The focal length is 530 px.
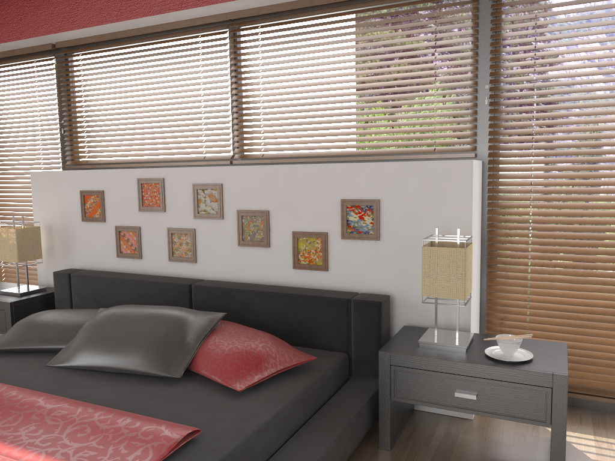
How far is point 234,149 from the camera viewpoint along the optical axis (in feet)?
10.7

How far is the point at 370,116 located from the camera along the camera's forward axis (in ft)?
9.37

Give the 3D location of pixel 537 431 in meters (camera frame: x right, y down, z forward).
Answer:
(1.02, 0.89, 2.36)

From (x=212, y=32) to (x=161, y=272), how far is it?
1502mm

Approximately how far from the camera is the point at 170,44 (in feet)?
11.2

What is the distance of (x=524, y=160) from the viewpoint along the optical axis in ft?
8.34

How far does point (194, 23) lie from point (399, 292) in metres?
2.03

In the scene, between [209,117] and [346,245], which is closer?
[346,245]

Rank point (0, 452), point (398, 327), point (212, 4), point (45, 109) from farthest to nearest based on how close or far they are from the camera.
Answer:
point (45, 109) → point (212, 4) → point (398, 327) → point (0, 452)

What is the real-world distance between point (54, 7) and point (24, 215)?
1.56 meters

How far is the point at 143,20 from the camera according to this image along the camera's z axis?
10.6 ft

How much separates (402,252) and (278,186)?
0.73 meters

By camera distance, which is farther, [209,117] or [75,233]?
[75,233]

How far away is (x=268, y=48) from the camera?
3125 mm

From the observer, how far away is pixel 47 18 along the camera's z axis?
139 inches

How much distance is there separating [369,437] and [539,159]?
1.50 m

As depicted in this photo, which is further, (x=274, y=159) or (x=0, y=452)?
(x=274, y=159)

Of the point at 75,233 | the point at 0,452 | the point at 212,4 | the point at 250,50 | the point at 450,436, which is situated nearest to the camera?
the point at 0,452

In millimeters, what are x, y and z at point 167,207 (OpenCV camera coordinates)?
(-826, -136, 3138)

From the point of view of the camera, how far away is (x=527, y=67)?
255cm

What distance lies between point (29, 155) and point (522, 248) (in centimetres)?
350

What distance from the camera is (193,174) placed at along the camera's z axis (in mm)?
3032

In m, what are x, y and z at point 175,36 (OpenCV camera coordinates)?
(-0.84, -1.23, 3.37)
